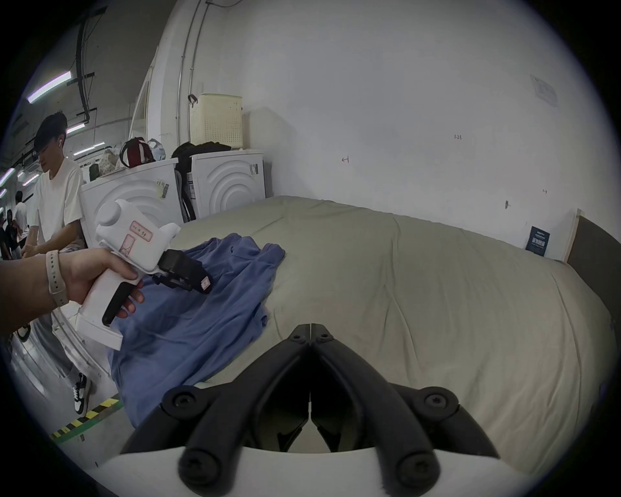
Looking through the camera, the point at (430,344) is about 0.214 metres away.
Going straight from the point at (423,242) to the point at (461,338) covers 0.394 metres.
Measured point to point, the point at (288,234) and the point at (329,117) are 0.872 metres apart.
